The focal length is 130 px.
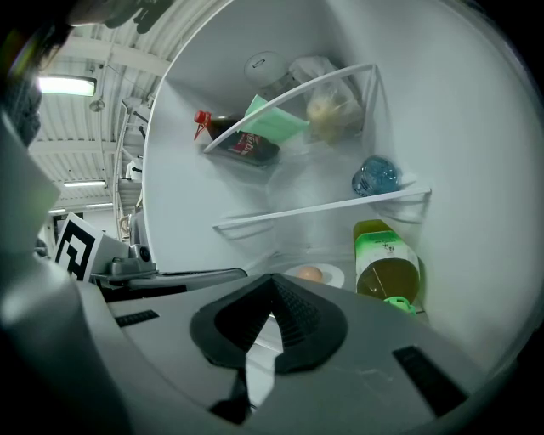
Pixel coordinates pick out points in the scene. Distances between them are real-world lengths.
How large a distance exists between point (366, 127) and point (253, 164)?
1.281 feet

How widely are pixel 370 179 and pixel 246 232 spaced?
35.6 cm

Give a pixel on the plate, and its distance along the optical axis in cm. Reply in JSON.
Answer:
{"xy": [331, 273], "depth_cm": 34.4}

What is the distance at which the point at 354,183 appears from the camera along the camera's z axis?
282 mm

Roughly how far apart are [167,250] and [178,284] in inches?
7.34

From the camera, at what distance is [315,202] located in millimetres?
450

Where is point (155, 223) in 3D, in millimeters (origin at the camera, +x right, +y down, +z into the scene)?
(-225, 18, 194)

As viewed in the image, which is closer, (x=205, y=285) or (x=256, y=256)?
(x=205, y=285)

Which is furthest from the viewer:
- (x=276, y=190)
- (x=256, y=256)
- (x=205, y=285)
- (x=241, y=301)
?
(x=276, y=190)

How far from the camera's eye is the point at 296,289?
8.1 centimetres

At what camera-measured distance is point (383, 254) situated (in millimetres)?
129

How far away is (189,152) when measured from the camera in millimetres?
265

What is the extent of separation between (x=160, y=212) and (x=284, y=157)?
0.445 meters

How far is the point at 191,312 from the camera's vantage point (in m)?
0.049

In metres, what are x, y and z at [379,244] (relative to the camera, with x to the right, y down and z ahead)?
(0.152, 0.043, 0.153)

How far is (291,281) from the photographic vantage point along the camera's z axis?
9.4cm

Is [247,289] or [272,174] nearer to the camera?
[247,289]

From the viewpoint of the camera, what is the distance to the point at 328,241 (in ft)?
1.441
